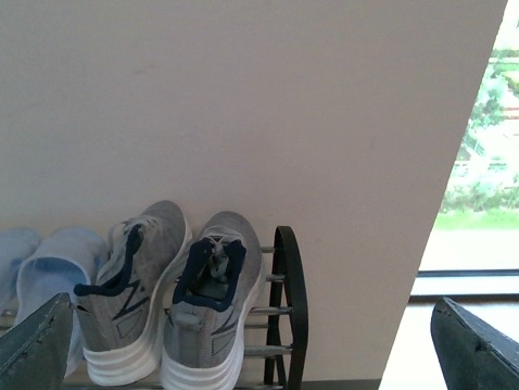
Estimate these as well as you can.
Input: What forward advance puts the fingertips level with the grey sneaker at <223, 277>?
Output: About 27.3 cm
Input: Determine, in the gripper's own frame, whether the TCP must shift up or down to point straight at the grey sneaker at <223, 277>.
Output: Down
